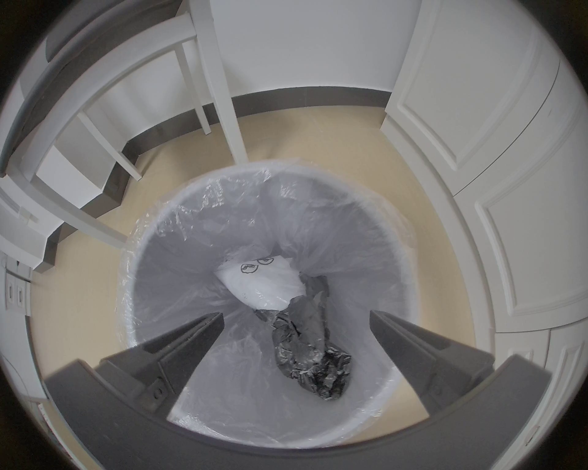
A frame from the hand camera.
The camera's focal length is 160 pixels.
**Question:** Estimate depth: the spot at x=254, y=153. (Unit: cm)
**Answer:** About 46.6 cm.

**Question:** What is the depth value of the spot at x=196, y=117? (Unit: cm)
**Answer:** Maybe 47.7 cm.

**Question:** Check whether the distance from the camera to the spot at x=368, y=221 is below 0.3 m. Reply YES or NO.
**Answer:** YES

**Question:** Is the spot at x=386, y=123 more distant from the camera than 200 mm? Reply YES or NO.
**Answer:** YES

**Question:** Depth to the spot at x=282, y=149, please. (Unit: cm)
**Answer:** 47.2 cm, roughly.

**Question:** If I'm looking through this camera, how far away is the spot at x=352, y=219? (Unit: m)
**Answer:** Estimated at 0.122 m.

